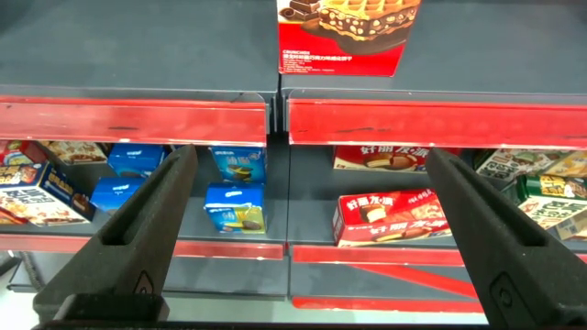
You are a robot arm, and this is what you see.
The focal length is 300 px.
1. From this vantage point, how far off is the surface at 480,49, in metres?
0.282 m
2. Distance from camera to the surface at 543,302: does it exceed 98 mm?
No
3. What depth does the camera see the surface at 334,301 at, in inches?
34.9 in
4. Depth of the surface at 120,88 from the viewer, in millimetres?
259 mm
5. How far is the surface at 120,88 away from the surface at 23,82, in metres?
0.087 m
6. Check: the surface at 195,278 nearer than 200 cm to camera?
Yes
